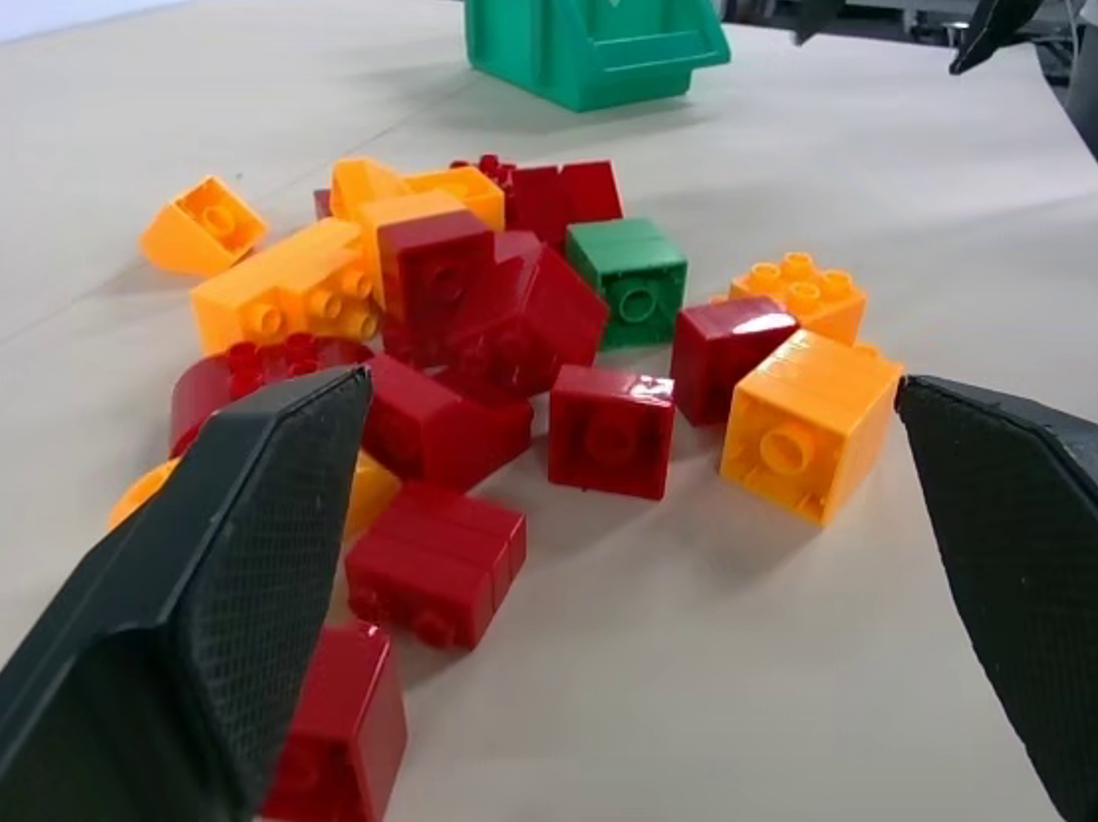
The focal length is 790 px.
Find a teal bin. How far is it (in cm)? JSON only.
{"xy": [576, 46], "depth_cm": 46.7}
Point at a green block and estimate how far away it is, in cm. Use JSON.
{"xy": [634, 267], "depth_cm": 24.1}
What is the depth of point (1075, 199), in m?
0.377
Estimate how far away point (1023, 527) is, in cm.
7.5
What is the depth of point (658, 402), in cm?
18.2
